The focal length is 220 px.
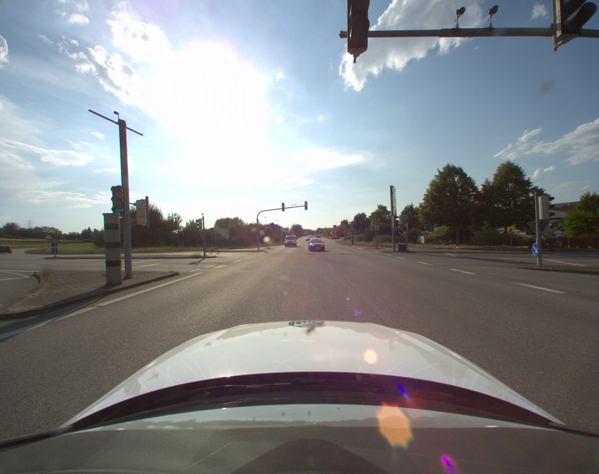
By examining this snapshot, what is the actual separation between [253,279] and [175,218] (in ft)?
150

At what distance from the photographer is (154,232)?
43.6 m

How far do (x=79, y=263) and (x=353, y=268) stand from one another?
21400mm

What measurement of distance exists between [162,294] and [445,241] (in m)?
35.6

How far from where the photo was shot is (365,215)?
227ft

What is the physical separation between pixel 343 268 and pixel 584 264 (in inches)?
519

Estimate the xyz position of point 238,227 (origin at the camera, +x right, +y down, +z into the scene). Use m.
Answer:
(-13.95, -1.71, 47.90)

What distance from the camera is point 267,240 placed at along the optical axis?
5693 cm

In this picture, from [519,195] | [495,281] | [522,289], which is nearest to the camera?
[522,289]

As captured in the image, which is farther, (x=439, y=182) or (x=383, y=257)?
(x=439, y=182)

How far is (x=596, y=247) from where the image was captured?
20215 mm

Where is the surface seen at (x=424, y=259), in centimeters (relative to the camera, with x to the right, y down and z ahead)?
(795, 153, 1478)

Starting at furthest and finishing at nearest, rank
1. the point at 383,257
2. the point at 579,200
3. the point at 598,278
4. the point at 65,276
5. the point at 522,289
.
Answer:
the point at 579,200, the point at 383,257, the point at 65,276, the point at 598,278, the point at 522,289

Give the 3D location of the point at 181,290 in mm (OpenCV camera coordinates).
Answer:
(-3813, 1687, 6998)

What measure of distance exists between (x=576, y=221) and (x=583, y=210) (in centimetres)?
170

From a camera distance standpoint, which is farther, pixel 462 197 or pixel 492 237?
pixel 492 237

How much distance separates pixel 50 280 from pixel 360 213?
67.3m

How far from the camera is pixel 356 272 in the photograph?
9829 mm

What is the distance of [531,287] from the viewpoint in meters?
6.44

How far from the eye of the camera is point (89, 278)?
362 inches

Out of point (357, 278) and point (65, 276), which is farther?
point (65, 276)

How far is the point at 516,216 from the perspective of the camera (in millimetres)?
23856

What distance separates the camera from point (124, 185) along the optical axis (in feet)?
29.2
